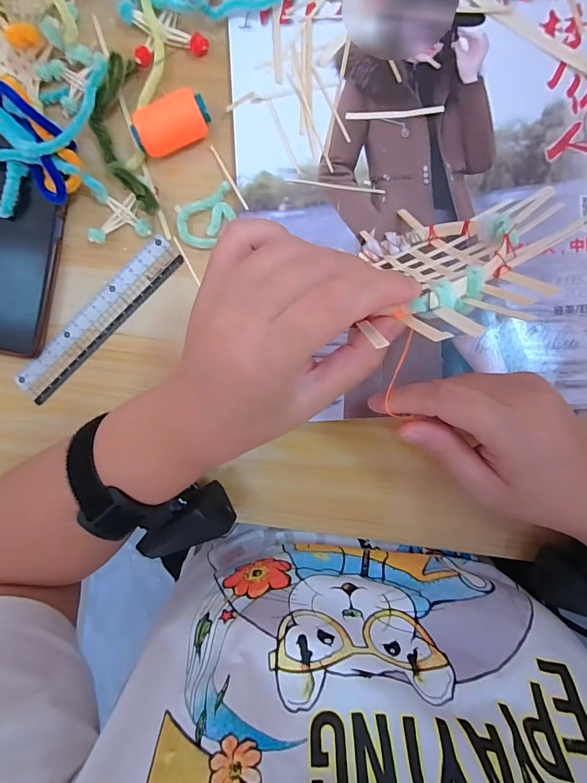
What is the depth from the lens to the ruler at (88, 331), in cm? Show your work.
Opposite edges: (173, 244), (25, 394)
Actual size across the view ≈ 16.1 cm
Size in the image = √((173 − 25)² + (394 − 244)²) = 211 px
Focal length ≈ 410 px
Distance from the camera = focal length × actual size / size in the image = 410 × 16.1 / 211 = 31.3 cm
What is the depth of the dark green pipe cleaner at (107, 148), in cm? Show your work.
Opposite edges: (117, 53), (142, 211)
Actual size across the view ≈ 11.5 cm
Size in the image = √((142 − 117)² + (211 − 53)²) = 160 px
Distance from the camera = focal length × actual size / size in the image = 410 × 11.5 / 160 = 29.5 cm
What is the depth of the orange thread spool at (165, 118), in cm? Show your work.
Opposite edges: (136, 140), (205, 105)
Actual size across the view ≈ 5.5 cm
Size in the image = √((205 − 136)² + (140 − 105)²) = 77 px
Distance from the camera = focal length × actual size / size in the image = 410 × 5.5 / 77 = 29.3 cm
